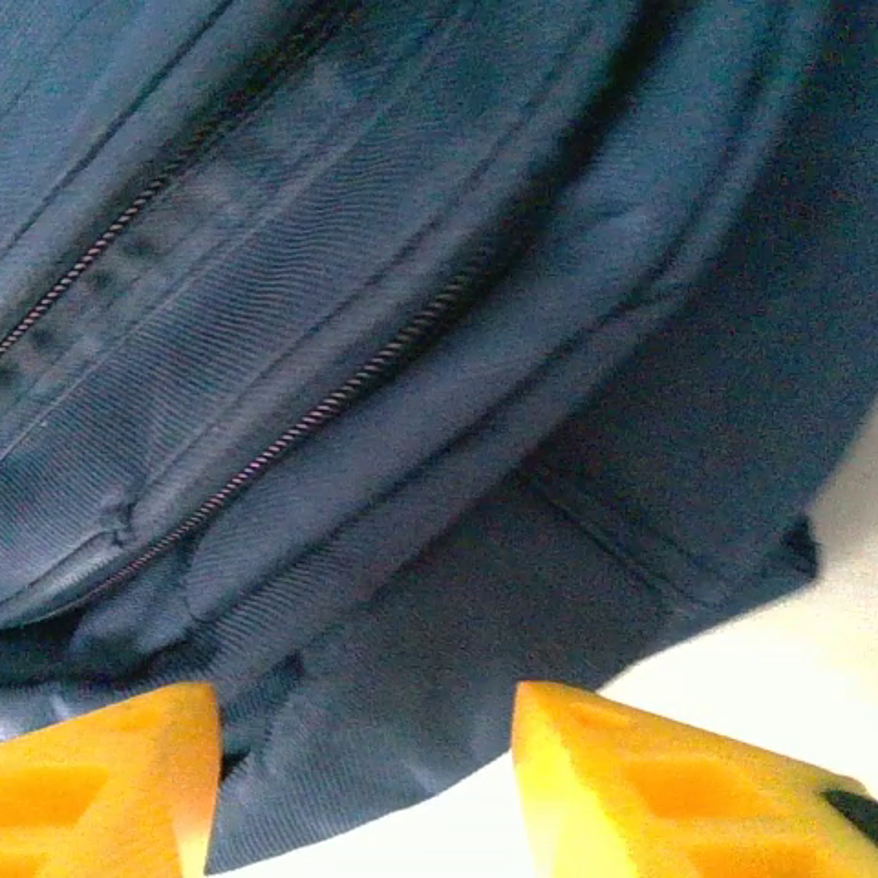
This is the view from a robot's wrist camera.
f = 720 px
<question>What's the approach-axis offset to the bag at x=302, y=333 from the fingertips? Report lengths in millimetres.</question>
<answer>26 millimeters</answer>
<question>What's the left-right separation from the fingertips to the bag at x=302, y=333? Report lengths in millimetres.</question>
<answer>Left by 9 millimeters</answer>
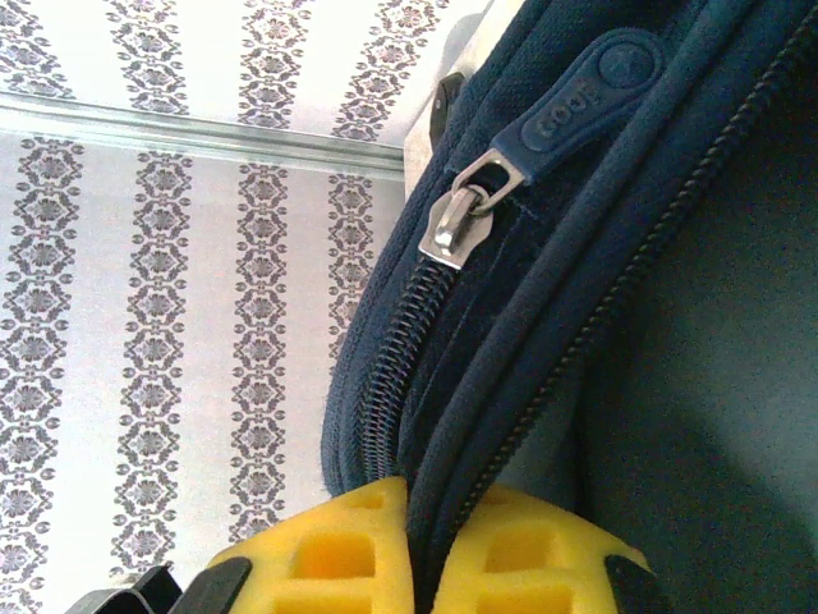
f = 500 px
<question>What's the left-right separation from the fingertips to the bag at x=606, y=109? Report lengths in millimetres.</question>
<answer>Right by 25 millimeters</answer>
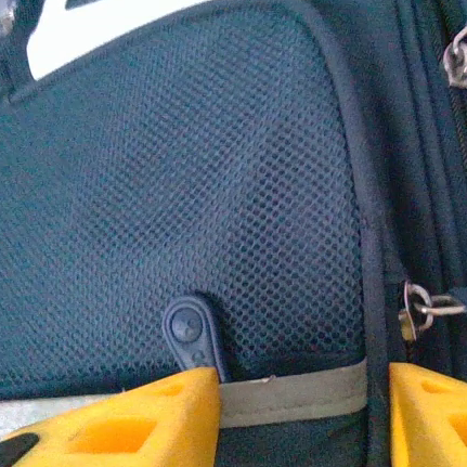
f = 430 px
<question>What's the left-right separation from the fingertips to the bag at x=268, y=158? Report lengths in millimetres.</question>
<answer>Left by 7 millimeters</answer>
